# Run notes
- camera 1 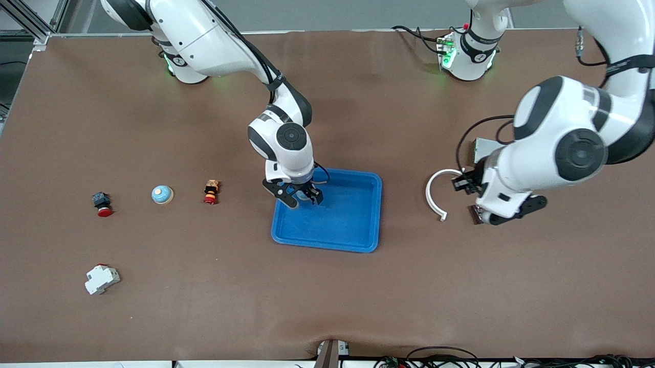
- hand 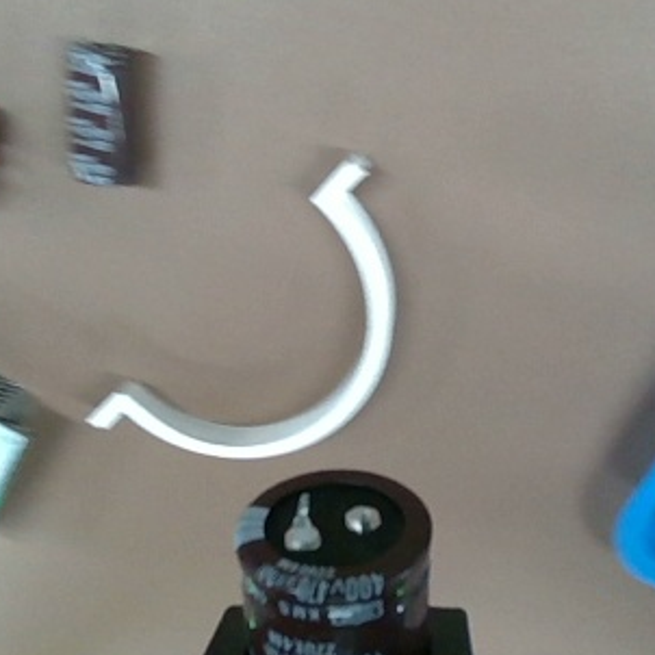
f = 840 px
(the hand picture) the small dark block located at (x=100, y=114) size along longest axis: 6 cm.
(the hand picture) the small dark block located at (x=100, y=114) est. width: 4 cm.
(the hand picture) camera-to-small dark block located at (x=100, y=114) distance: 38 cm.
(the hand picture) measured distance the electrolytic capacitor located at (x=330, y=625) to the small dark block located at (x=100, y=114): 32 cm.
